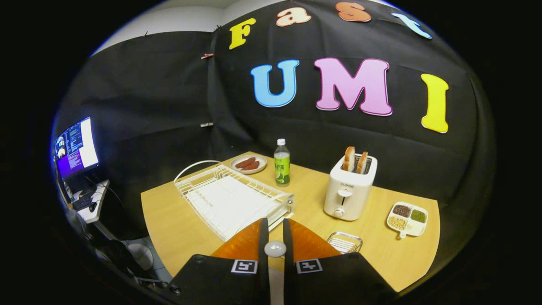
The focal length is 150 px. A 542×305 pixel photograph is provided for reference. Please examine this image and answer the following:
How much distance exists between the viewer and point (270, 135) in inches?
33.68

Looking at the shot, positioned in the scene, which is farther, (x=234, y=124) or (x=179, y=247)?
(x=234, y=124)

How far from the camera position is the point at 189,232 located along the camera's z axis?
0.35 m

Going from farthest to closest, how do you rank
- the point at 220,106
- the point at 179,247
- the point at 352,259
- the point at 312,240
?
the point at 220,106 > the point at 179,247 > the point at 312,240 > the point at 352,259

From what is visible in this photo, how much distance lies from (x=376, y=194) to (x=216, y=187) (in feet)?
2.11

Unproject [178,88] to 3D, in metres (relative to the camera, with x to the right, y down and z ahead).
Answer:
(-0.683, -0.544, 0.873)

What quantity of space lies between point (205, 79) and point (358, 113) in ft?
3.62

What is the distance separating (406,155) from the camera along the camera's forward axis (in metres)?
0.46

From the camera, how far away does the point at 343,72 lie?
20.10 inches

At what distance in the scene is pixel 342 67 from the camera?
50.5 centimetres

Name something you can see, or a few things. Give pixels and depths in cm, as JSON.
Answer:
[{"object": "wooden counter", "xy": [175, 226], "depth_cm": 36.7}]

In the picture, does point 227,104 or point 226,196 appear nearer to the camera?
point 226,196

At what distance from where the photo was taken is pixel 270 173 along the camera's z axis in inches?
27.69

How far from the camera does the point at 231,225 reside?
1.264 feet

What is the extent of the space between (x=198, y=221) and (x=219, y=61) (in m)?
1.18

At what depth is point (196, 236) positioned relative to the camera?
0.34 metres

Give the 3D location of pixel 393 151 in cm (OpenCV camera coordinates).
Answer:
(51.6, -1.0, 49.3)

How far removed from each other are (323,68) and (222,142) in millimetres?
882
